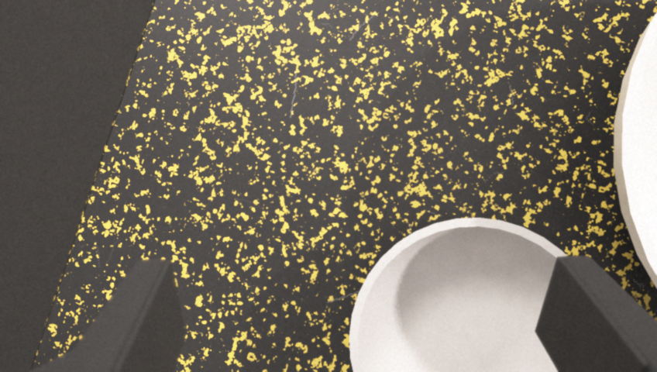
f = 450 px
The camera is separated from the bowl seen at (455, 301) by 17.3cm.
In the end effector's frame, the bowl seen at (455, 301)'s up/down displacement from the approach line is 5.5cm down.
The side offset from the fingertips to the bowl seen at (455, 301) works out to 4.3cm right.
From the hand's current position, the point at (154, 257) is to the left.
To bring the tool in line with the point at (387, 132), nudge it right.
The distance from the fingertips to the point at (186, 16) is 15.5cm.
